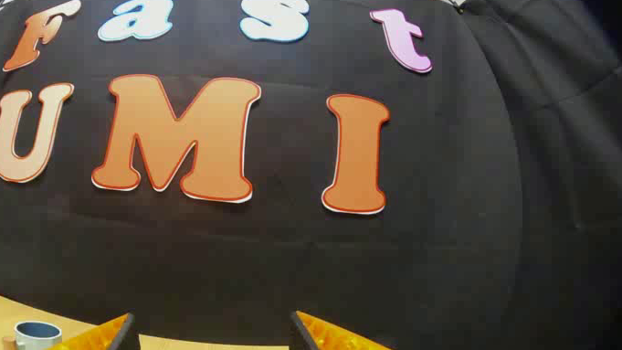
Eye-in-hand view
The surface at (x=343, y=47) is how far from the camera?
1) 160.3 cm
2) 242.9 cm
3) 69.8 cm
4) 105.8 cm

3

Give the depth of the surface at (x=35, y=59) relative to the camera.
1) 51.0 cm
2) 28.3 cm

1

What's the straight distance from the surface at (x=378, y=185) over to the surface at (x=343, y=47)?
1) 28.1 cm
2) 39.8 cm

2

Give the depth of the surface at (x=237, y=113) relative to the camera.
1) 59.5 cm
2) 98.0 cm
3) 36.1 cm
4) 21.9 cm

1

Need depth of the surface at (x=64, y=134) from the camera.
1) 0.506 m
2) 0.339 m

1

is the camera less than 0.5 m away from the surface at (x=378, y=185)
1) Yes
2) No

2

